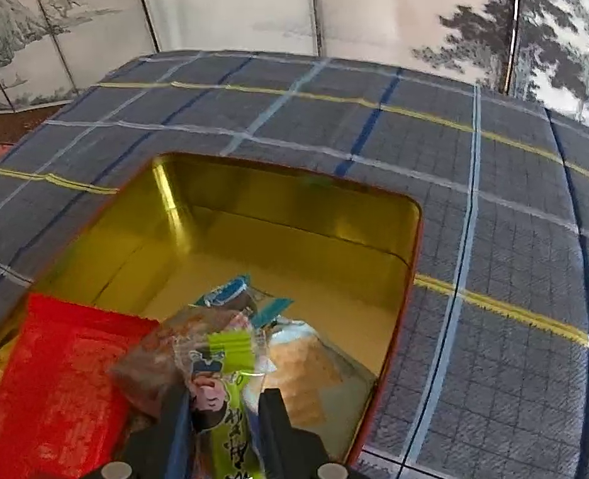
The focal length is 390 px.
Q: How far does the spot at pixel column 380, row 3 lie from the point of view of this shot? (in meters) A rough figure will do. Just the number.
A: 0.81
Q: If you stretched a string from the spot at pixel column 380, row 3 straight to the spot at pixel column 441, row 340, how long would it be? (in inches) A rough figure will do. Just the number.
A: 35
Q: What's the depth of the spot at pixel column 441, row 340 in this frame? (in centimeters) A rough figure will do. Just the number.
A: 20
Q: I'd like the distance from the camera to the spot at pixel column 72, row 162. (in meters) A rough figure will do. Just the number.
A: 0.35
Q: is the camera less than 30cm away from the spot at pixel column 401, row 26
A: no
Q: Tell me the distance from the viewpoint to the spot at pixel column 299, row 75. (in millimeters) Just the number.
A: 463
